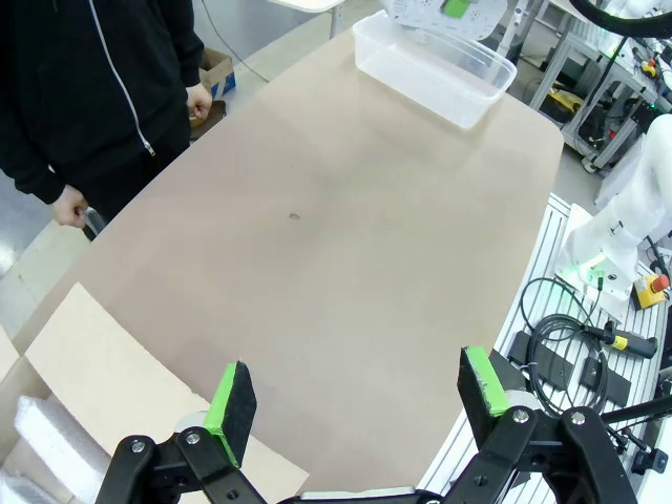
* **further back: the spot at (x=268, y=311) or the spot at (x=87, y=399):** the spot at (x=268, y=311)
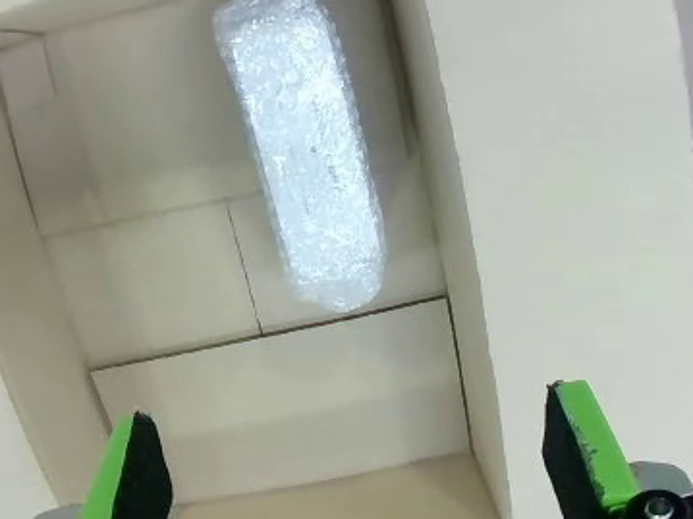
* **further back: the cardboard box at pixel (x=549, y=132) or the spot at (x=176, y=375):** the spot at (x=176, y=375)
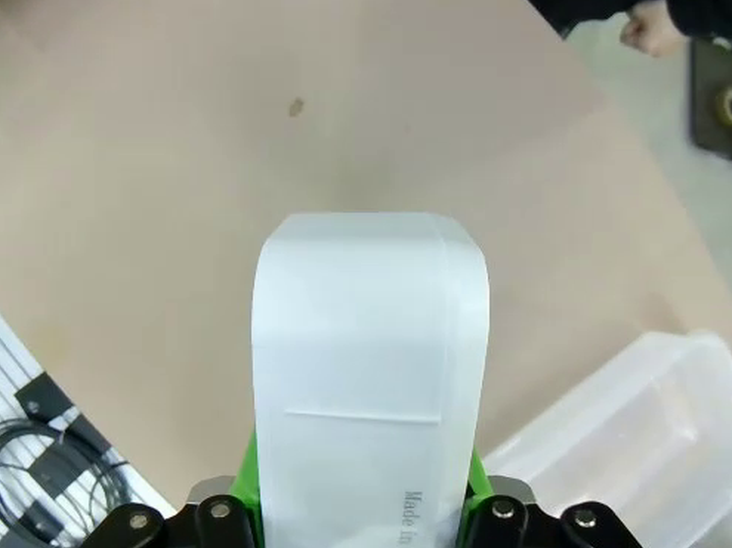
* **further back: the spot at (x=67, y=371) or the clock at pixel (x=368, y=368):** the spot at (x=67, y=371)
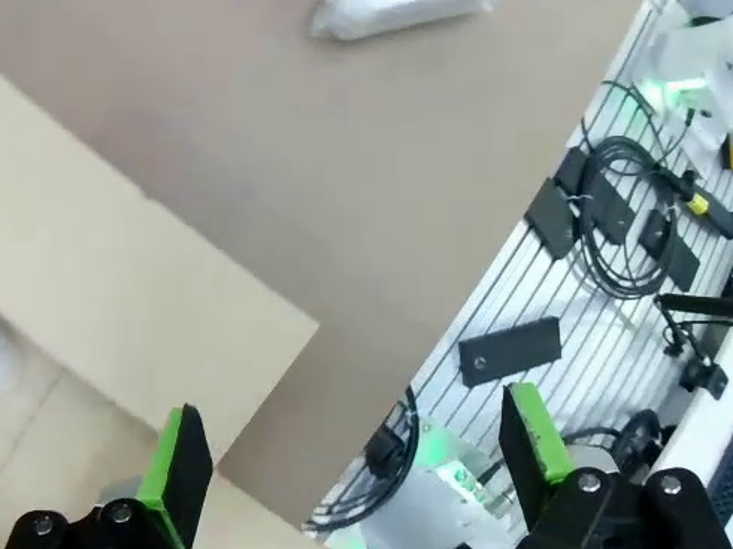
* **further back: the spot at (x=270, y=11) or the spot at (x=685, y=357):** the spot at (x=685, y=357)
